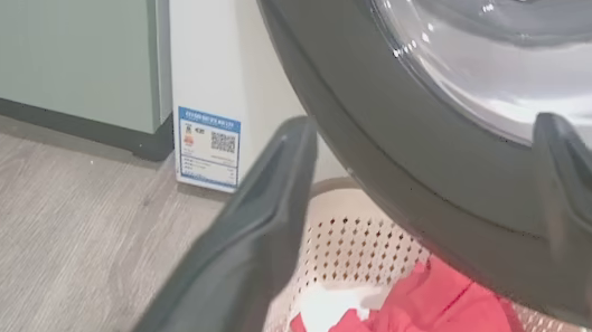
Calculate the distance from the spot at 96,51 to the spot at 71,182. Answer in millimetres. Straight line: 203 mm.
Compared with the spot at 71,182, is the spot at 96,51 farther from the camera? no
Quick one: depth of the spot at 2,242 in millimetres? I'd estimate 701 mm.
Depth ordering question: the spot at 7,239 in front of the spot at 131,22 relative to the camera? no
